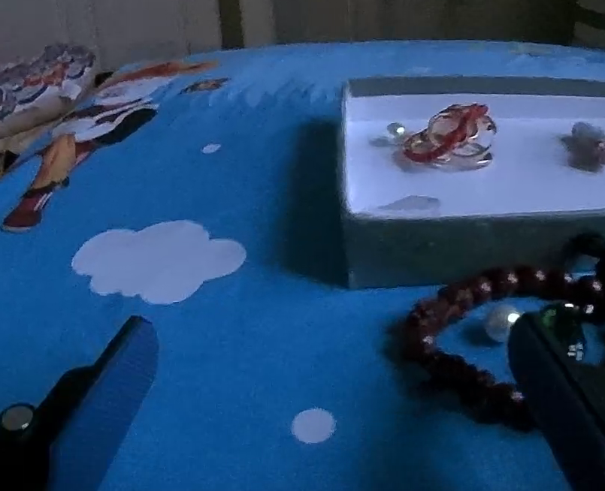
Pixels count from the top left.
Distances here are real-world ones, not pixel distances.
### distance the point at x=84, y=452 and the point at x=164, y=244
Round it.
The Euclidean distance from the point at x=84, y=452 to the point at x=164, y=244 measures 15 cm.

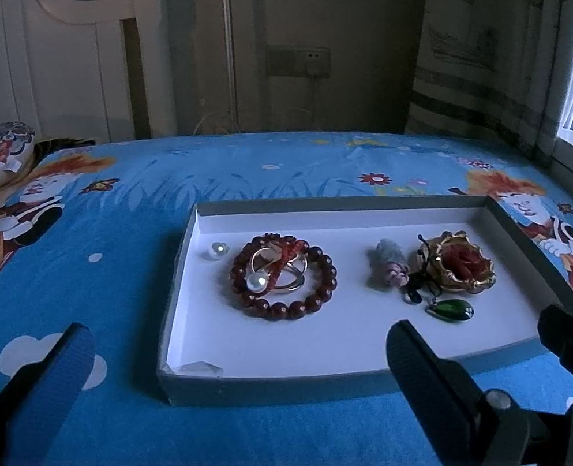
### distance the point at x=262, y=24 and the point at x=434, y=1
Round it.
The Euclidean distance from the point at x=262, y=24 to the point at x=434, y=1 measures 45 cm.

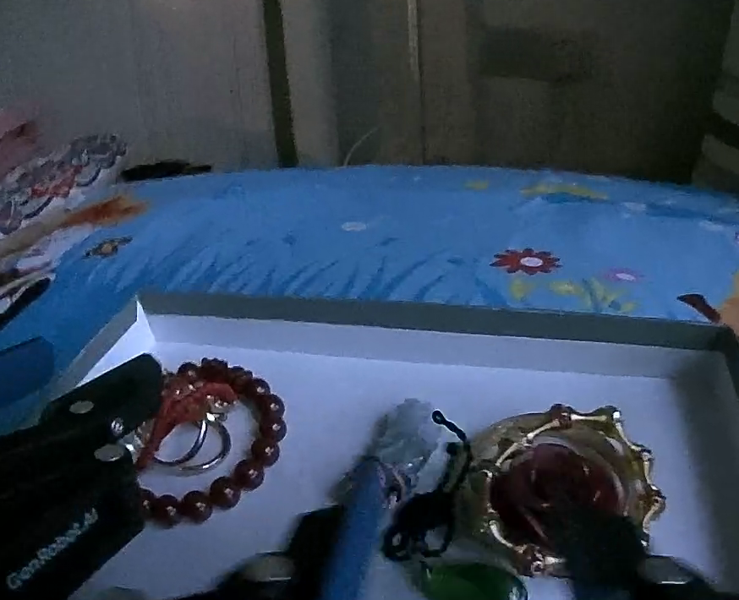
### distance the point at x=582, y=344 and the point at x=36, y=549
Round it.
The Euclidean distance from the point at x=582, y=344 to the point at x=36, y=549 measures 20 cm.

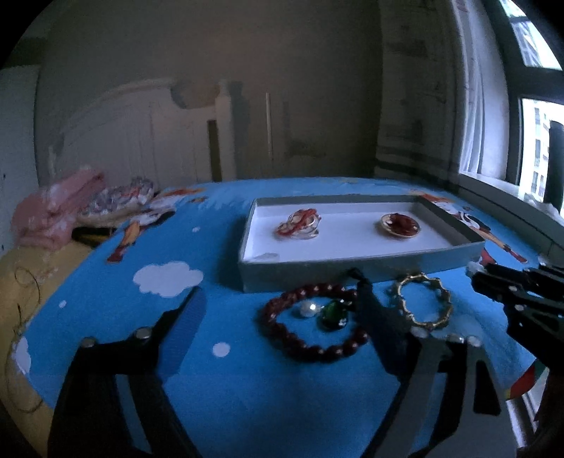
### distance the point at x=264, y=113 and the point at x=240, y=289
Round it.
The Euclidean distance from the point at x=264, y=113 to the point at x=240, y=289 measures 93 cm.

